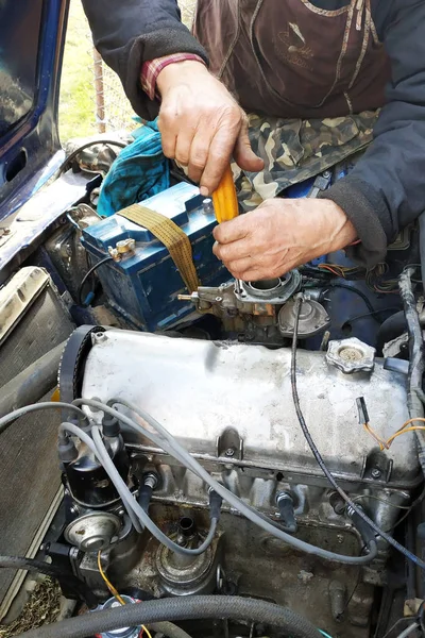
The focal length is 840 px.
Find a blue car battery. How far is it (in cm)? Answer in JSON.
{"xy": [153, 262], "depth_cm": 137.9}
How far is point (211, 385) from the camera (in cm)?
109.3
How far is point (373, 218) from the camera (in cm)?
115.2
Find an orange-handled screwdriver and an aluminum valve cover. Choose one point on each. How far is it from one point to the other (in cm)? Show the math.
Orange-handled screwdriver: pixel (226, 205), depth ≈ 116.3 cm
Aluminum valve cover: pixel (257, 401), depth ≈ 107.9 cm
Difference across the image ≈ 26.5 cm
Depth difference = 116.3 - 107.9 = 8.4 cm
Distance = √(difference across the image² + depth difference²) = √(26.5² + 8.4²) = 27.8 cm
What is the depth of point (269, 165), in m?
1.49
